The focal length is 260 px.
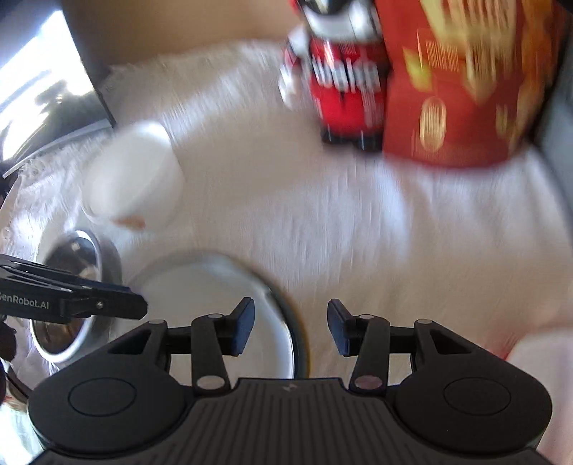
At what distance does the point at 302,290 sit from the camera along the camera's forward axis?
24.7 centimetres

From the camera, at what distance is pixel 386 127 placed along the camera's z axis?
261mm

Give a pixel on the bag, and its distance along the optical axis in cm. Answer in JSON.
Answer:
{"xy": [456, 95], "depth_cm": 18.0}

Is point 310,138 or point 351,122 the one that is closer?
point 351,122

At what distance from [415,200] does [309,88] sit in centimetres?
16.8

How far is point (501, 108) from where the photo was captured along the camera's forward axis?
179mm

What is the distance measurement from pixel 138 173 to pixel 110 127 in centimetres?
12.4

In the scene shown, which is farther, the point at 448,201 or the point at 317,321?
the point at 448,201

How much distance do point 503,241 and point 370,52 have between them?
233mm

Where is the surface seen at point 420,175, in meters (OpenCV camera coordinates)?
(0.150, -0.074, 0.275)

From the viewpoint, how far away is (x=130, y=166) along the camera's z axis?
0.997 ft

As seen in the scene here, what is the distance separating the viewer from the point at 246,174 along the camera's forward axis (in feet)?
1.055

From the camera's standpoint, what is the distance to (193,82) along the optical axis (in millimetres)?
342

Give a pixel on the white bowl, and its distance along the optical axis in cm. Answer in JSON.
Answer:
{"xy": [134, 179], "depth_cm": 30.4}

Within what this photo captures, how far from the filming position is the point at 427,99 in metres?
0.203

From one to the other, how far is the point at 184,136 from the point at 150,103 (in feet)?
0.361

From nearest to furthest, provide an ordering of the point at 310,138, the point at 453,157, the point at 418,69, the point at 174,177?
the point at 418,69
the point at 453,157
the point at 174,177
the point at 310,138

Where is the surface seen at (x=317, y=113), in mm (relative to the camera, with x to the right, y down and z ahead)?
(38, -175, 337)

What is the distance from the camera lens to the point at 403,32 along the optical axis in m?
0.152

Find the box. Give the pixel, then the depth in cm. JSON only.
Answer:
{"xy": [473, 82], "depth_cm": 15.9}
